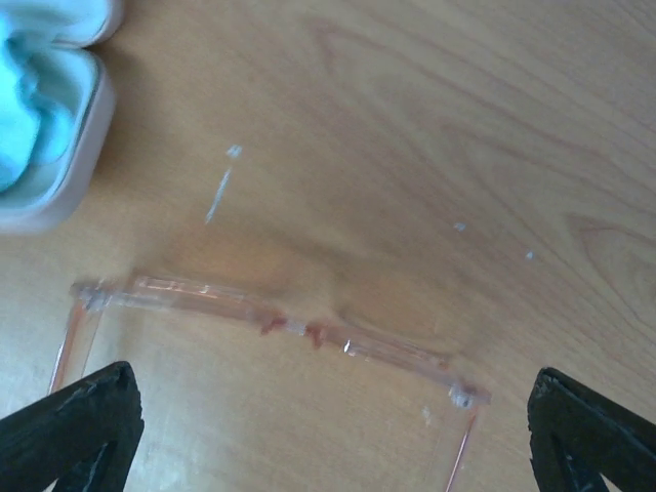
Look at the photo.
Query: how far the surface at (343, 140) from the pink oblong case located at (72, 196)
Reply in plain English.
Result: Close to 103mm.
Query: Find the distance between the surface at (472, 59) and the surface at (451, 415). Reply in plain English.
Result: Estimated: 158mm.
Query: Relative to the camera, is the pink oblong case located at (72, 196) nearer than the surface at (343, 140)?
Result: Yes.
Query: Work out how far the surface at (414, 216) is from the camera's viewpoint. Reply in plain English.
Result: Somewhere near 175mm.
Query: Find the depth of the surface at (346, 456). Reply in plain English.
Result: That's 176mm.
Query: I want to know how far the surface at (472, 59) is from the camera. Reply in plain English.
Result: 175mm or so.
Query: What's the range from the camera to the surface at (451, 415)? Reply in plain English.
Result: 180mm.
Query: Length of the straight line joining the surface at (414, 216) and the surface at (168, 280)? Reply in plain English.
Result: Close to 108mm.
